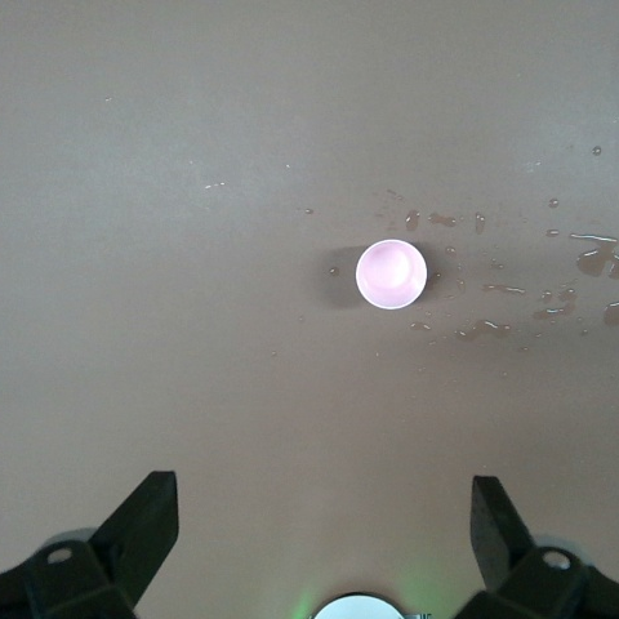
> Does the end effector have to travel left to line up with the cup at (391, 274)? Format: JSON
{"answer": false}
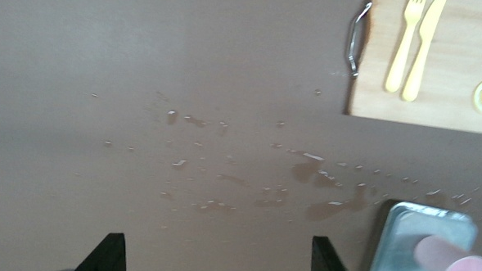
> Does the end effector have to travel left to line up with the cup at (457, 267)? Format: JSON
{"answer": false}
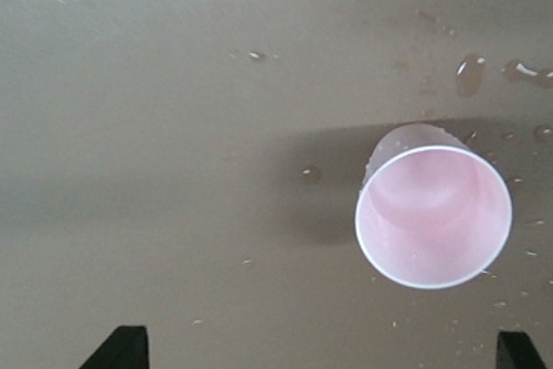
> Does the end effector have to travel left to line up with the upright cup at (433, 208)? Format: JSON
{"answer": false}
